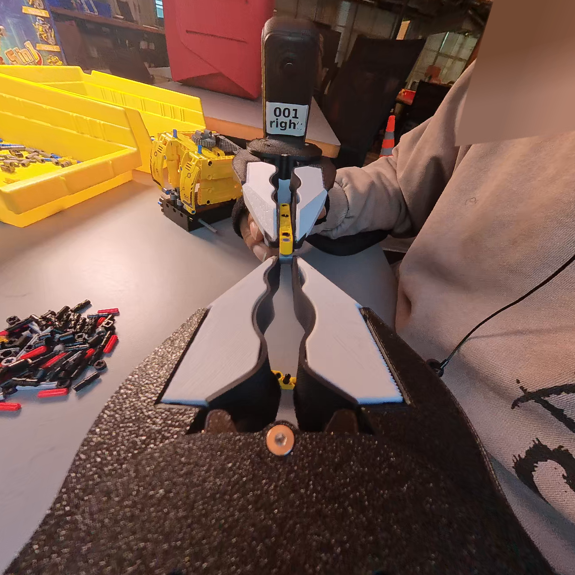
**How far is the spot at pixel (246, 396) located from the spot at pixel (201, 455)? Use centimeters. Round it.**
about 2 centimeters

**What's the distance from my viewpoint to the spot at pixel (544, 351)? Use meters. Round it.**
about 0.15 meters

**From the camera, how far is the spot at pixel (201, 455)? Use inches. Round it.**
about 2 inches

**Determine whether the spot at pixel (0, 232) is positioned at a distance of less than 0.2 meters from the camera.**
no

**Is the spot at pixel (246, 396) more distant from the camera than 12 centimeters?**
no

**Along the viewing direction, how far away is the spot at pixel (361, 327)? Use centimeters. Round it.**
about 9 centimeters

